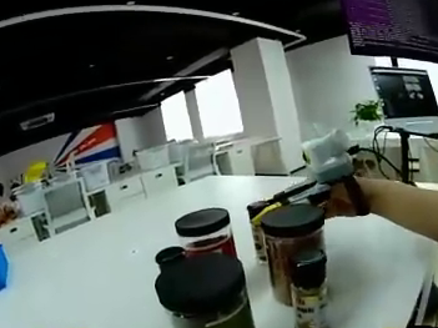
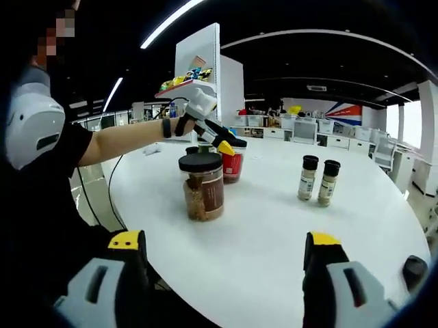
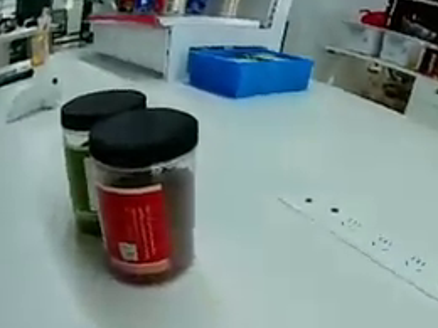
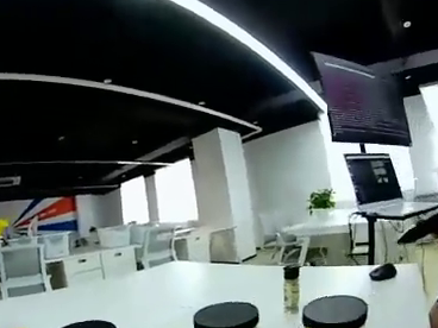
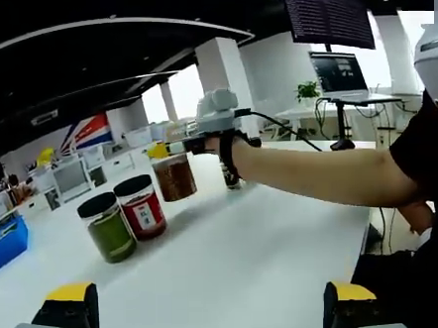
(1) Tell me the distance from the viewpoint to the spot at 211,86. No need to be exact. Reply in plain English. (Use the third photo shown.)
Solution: The spot at 211,86 sits about 0.8 metres away.
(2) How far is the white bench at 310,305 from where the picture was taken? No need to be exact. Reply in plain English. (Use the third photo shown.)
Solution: Its depth is about 0.3 metres.
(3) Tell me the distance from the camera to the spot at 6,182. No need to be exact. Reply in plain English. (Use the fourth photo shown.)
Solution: Depth: 4.3 metres.
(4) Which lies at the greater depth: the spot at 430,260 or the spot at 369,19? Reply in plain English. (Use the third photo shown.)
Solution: The spot at 369,19, by depth.
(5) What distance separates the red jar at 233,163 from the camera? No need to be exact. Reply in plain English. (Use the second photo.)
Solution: It's roughly 0.4 metres from the lens.
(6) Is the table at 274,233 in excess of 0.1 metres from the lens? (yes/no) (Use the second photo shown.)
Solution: Yes.
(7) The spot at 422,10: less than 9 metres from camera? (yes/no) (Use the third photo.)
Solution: Yes.
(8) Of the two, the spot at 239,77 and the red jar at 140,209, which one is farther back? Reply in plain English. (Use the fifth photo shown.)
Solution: That would be the spot at 239,77.
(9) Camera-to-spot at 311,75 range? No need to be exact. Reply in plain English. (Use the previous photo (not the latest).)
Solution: The depth is 3.6 metres.
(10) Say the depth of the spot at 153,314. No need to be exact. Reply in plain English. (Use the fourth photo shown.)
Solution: About 0.5 metres.
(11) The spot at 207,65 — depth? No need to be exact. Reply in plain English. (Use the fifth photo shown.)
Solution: Its depth is about 4.4 metres.
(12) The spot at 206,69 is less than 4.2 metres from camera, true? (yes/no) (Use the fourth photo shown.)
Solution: Yes.
